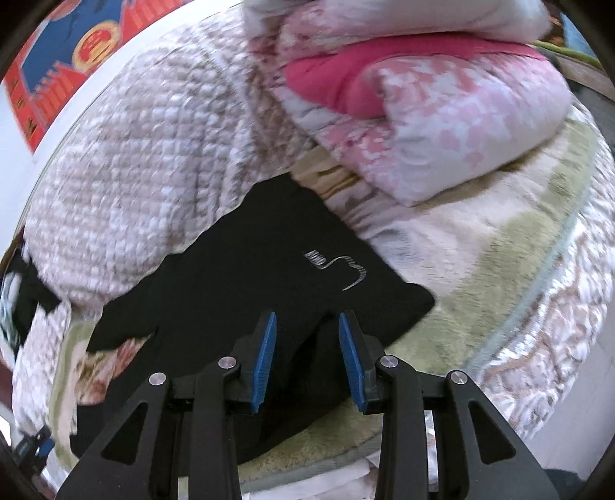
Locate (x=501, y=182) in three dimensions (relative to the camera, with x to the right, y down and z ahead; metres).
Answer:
(0.218, -0.085, 0.187)

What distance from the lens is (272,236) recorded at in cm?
27.7

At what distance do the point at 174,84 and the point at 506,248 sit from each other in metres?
0.595

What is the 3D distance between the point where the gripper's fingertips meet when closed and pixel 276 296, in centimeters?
8.6

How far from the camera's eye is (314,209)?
0.929 ft

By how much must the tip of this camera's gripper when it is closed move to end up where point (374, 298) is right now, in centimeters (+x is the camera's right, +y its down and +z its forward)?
(4.6, -0.9, 2.8)

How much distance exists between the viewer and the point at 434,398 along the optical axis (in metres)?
0.063

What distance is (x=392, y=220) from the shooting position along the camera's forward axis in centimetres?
23.5

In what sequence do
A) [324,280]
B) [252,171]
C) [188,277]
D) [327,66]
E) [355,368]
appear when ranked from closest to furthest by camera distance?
[355,368]
[324,280]
[327,66]
[188,277]
[252,171]

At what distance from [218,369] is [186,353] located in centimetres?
20.4

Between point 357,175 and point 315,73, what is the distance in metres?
0.174

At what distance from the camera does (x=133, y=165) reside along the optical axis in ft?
1.340

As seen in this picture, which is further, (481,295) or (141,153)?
(141,153)

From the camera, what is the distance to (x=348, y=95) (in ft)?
0.855

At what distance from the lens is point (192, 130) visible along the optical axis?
40.5 cm

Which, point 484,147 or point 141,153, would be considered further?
point 141,153

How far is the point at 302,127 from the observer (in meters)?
0.454

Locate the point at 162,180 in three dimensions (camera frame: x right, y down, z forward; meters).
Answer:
(-0.317, -0.169, 0.432)

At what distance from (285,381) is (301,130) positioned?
19.67 inches

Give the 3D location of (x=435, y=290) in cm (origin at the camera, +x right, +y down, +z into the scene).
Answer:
(9.8, 2.4, 15.9)

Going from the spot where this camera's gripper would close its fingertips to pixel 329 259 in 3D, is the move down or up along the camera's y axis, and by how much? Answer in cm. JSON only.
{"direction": "up", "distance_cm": 3.5}

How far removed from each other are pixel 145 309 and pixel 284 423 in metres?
0.339

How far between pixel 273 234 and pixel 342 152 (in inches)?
7.08

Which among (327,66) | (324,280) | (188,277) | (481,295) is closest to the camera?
(481,295)

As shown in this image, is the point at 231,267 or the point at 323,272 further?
the point at 231,267

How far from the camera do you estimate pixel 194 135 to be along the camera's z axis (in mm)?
411

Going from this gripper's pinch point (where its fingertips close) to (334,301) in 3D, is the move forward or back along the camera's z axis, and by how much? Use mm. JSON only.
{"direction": "forward", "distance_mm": 42}
